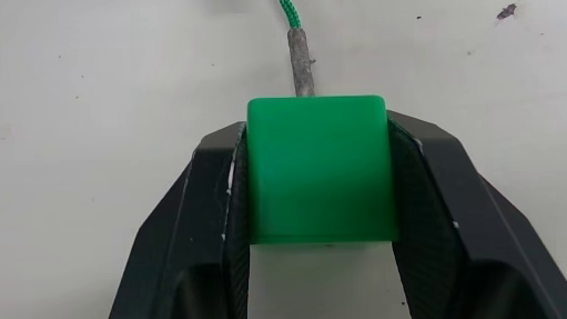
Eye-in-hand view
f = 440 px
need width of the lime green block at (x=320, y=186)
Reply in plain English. Measured across, the lime green block at (x=320, y=186) comes to 3 centimeters.
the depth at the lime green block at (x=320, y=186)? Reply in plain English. Seen from the camera, the lime green block at (x=320, y=186) lies at a depth of 8 centimeters.
